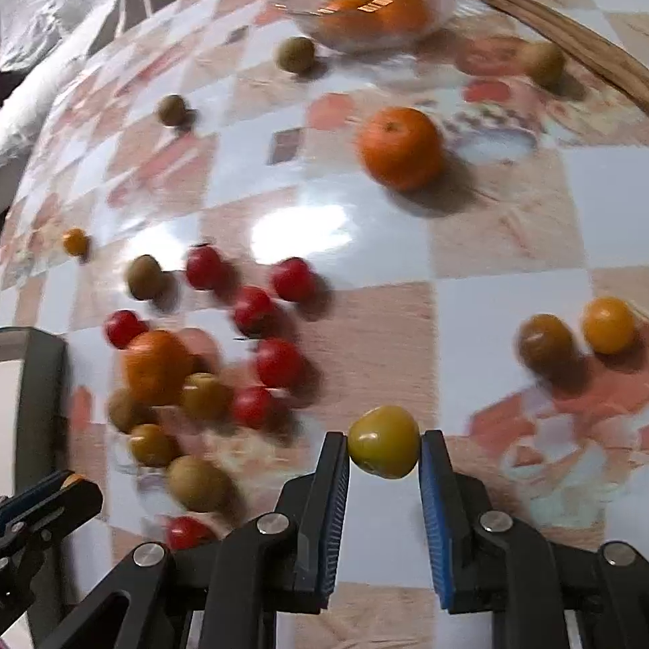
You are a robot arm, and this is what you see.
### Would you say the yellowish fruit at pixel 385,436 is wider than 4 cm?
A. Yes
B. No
B

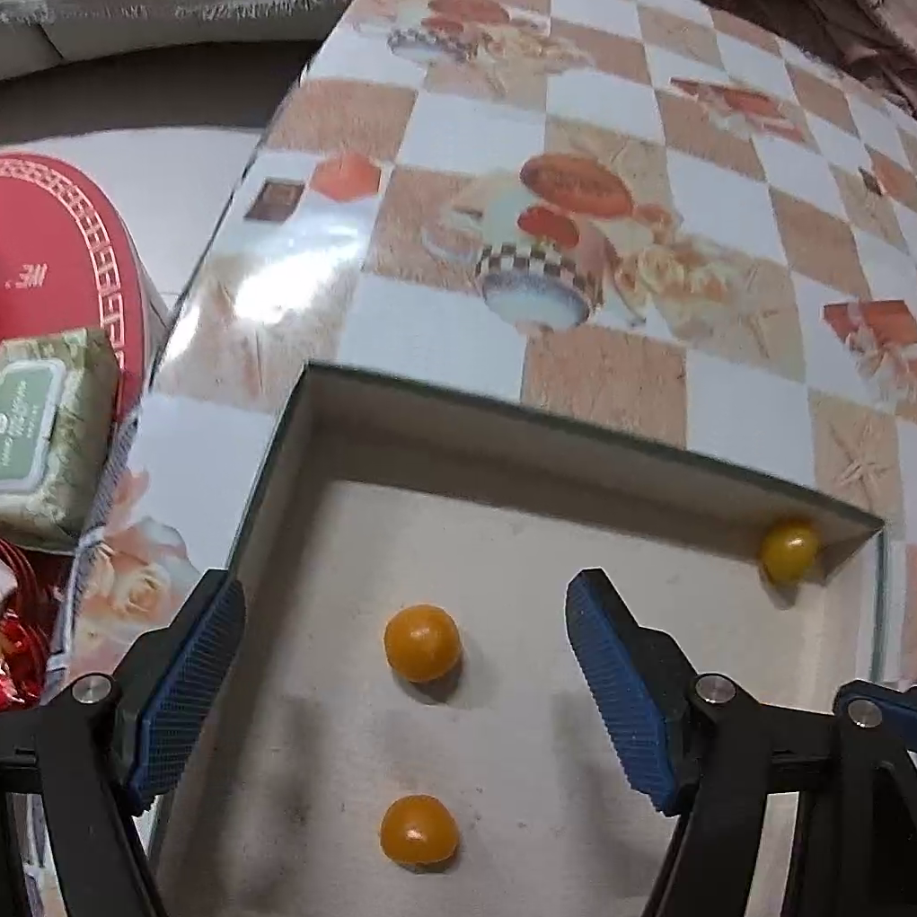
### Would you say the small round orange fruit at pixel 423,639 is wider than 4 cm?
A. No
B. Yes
A

